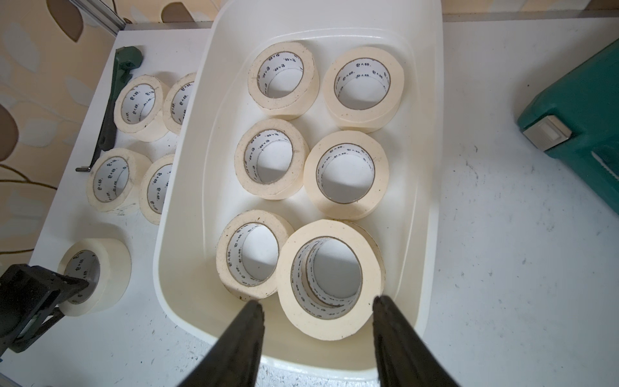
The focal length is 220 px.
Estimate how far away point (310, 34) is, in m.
0.38
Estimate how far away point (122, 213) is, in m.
0.41
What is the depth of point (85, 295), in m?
0.38
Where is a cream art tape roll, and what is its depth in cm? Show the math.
Pixel: (282, 81)
Edge pixels: (262, 51), (308, 108)
Apparent size = √((308 - 262)² + (108 - 51)²) = 73 px
Real size ≈ 12.4 cm
Distance from the camera = focal length × real size / apparent size = 220 × 12.4 / 73 = 37.4 cm
